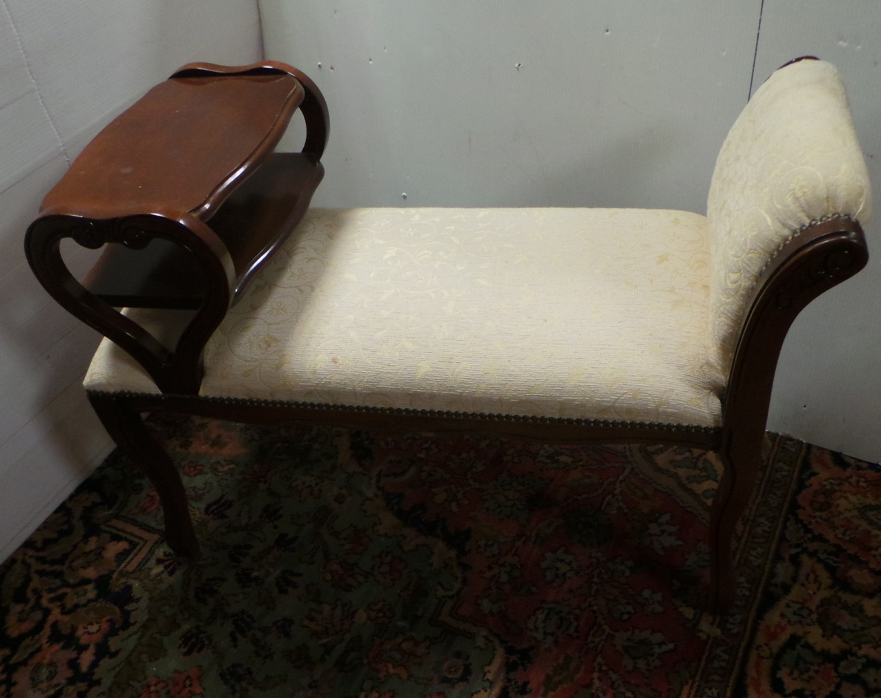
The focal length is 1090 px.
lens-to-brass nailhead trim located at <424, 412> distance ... 141 centimetres
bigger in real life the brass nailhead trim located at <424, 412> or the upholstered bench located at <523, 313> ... the upholstered bench
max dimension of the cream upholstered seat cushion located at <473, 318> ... 79 centimetres
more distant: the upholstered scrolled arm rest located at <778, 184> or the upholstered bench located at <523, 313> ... the upholstered bench
